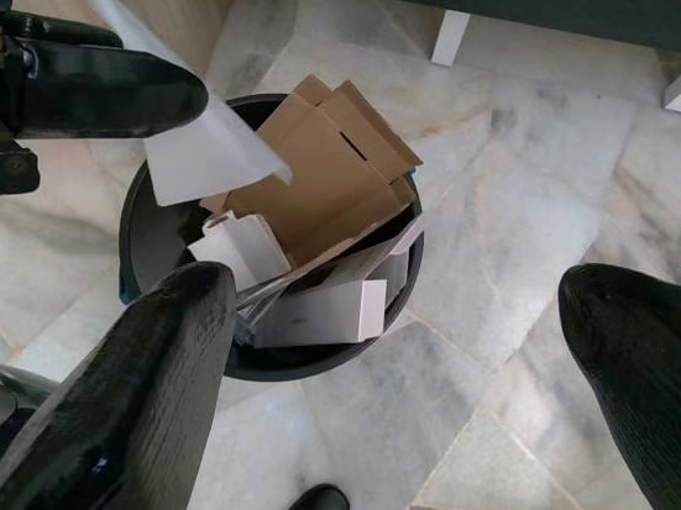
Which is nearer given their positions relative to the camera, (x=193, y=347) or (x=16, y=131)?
(x=193, y=347)

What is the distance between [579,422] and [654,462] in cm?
72.3

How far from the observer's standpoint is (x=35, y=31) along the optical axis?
145 millimetres

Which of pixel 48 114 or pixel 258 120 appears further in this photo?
pixel 258 120

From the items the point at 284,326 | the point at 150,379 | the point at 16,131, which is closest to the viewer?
the point at 150,379

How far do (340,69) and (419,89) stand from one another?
0.14 meters

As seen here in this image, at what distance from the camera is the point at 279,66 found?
856 mm

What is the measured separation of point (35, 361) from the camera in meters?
0.71

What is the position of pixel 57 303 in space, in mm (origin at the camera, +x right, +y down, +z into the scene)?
(-424, 71, 732)

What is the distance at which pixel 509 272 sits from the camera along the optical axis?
0.76 meters

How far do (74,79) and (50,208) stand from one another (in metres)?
0.73

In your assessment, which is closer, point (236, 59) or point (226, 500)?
point (226, 500)

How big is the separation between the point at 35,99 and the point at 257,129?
399 millimetres

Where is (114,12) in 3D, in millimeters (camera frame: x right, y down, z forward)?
(-99, -106, 210)

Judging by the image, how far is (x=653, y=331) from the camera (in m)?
0.07

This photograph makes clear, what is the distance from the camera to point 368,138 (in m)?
0.46

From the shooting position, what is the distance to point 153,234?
52.2 cm

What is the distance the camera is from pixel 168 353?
67mm

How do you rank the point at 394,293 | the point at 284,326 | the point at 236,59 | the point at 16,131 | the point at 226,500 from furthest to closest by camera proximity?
the point at 236,59 → the point at 226,500 → the point at 284,326 → the point at 394,293 → the point at 16,131

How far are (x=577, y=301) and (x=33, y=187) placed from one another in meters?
0.14

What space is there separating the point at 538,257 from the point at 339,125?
453 millimetres

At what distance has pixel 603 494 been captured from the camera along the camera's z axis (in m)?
0.69

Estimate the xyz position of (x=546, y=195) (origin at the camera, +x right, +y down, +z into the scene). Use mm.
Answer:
(329, -96, 803)
